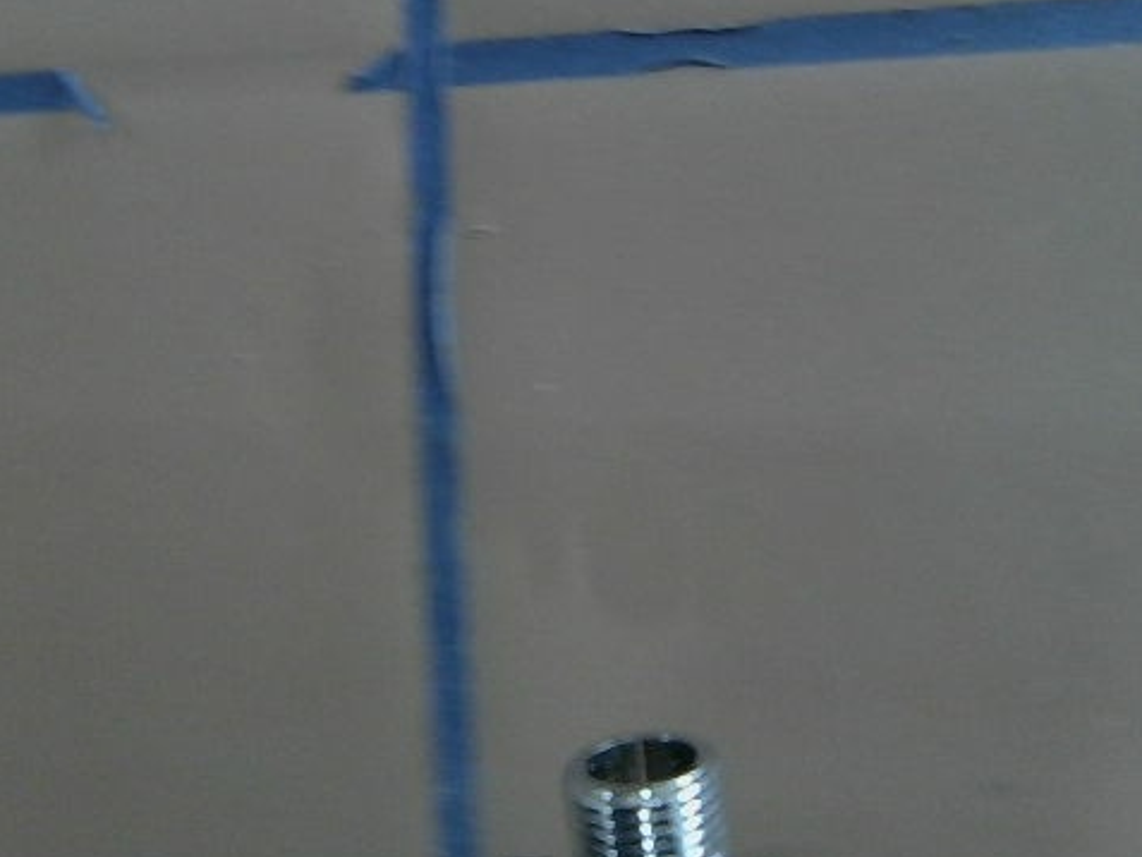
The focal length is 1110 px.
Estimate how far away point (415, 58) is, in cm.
24.9
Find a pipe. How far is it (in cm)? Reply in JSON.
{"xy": [642, 815], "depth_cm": 13.9}
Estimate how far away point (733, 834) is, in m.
0.235
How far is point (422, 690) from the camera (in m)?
0.249
